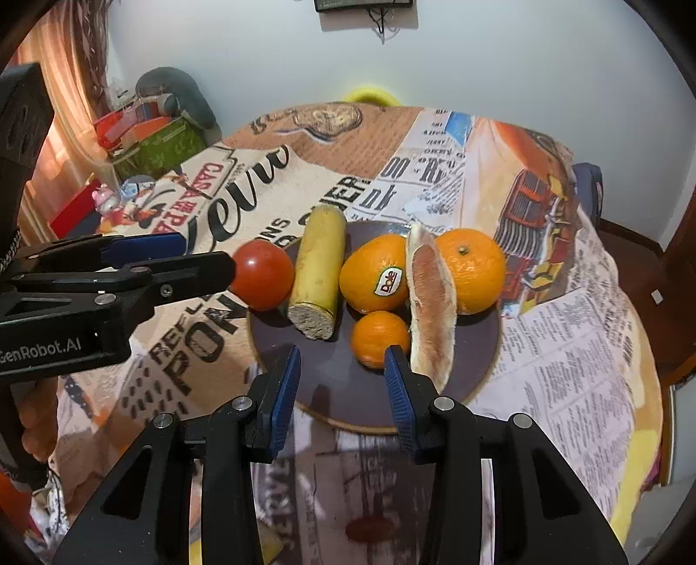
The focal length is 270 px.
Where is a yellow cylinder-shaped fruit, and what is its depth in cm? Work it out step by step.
Location: (320, 256)
Endpoints: (295, 268), (339, 274)
Size in pixels = sqrt((339 - 295)^2 + (274 - 268)^2) = 44 px
Actual size: about 3.1 cm
Depth = focal length * actual size / size in pixels = 270 * 3.1 / 44 = 19.0 cm
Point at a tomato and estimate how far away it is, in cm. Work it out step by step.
Location: (264, 277)
Endpoints: (240, 298), (282, 250)
Size in pixels = sqrt((282 - 240)^2 + (298 - 250)^2) = 64 px
Actual size: about 4.3 cm
Depth = focal length * actual size / size in pixels = 270 * 4.3 / 64 = 18.1 cm
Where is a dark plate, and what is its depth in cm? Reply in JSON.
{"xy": [339, 391], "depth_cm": 16.2}
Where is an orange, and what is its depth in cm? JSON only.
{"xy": [474, 260], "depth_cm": 16.7}
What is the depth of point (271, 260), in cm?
17.1
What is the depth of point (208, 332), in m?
0.208
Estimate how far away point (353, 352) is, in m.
0.186
